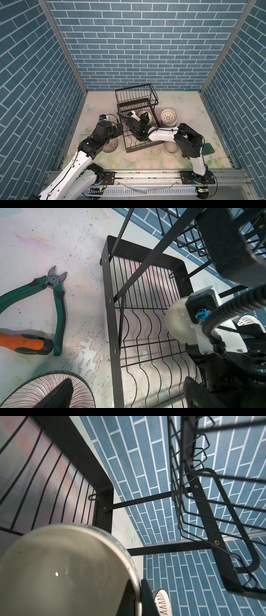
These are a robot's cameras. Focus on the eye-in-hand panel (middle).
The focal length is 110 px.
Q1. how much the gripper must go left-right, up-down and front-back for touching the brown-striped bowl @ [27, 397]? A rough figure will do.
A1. 0.14 meters left, 0.08 meters down and 0.03 meters forward from the fingertips.

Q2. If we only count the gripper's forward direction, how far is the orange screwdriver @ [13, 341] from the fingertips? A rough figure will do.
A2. Approx. 0.08 meters.

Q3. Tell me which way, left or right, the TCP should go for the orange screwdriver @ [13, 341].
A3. Left, judging by the image.

